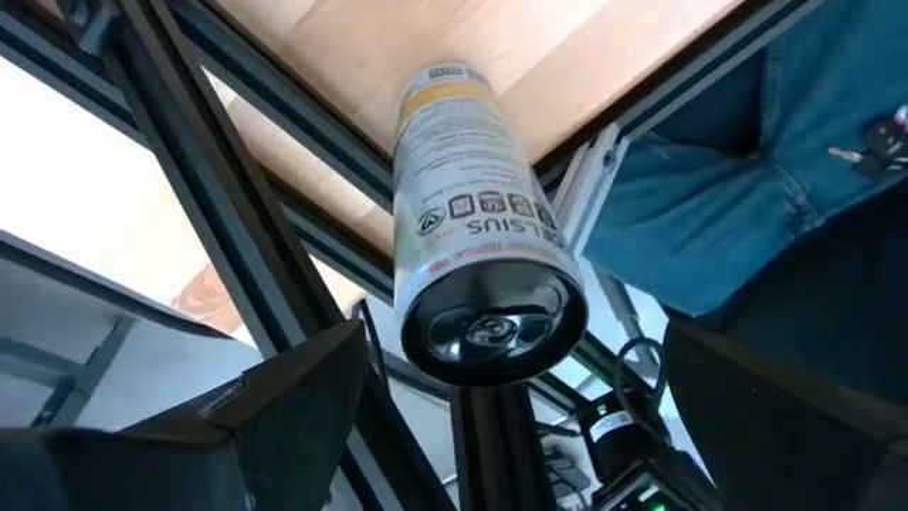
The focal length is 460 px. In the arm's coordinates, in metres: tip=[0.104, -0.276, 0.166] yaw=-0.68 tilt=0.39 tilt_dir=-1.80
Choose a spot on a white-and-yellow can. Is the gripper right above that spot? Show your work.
White-and-yellow can: pixel (475, 213)
Going straight down, the gripper lands at: (483, 286)
Error right in the image ≈ 0.002 m
Error up in the image ≈ 0.009 m
Image right, in the arm's axes = (cos(yaw), sin(yaw)) = (cos(-0.68), sin(-0.68)) = (0.778, -0.629)
Image up, in the arm's axes = (-sin(yaw), cos(yaw)) = (0.629, 0.778)
Move = error right * image right + error up * image up = 0.002 * (0.778, -0.629) + 0.009 * (0.629, 0.778) = (0.007, 0.006) m
Target = tip + move = (0.104, -0.276) + (0.007, 0.006) = (0.111, -0.270) m
Length of the move = sqrt(0.007^2 + 0.006^2) = 0.009 m
Lined up (within 0.02 m)? 0.009 < 0.02, so yes
